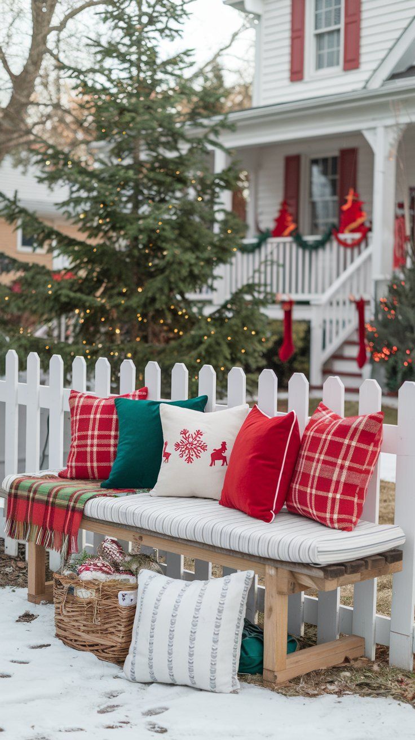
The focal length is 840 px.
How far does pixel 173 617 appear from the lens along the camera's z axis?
319 centimetres

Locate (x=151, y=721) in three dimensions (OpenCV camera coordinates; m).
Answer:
(-0.19, 1.20, 2.86)

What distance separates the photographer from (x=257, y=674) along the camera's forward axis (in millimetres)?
3350

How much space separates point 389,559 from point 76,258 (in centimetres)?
506

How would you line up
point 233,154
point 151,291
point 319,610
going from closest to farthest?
1. point 319,610
2. point 151,291
3. point 233,154

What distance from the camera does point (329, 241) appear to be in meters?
13.1

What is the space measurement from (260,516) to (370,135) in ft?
32.6

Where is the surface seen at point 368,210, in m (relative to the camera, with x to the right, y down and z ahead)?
(2.77, -2.75, 14.40)

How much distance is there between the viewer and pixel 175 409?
156 inches

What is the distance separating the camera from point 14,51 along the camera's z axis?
542 inches

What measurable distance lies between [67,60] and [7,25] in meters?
1.97

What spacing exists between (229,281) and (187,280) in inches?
245

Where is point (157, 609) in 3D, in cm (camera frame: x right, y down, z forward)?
(-20, 93, 325)

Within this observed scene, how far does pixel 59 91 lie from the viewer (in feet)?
56.4

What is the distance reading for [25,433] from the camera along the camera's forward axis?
560 cm

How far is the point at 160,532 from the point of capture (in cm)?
356

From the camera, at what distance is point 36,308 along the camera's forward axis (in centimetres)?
768

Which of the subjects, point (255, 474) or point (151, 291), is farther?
point (151, 291)

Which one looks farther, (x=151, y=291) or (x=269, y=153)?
(x=269, y=153)

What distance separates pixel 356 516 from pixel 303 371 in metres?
9.94

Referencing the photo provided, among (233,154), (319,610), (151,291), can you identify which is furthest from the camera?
(233,154)

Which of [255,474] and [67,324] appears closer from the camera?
[255,474]

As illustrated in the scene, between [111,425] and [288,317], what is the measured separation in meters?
8.46
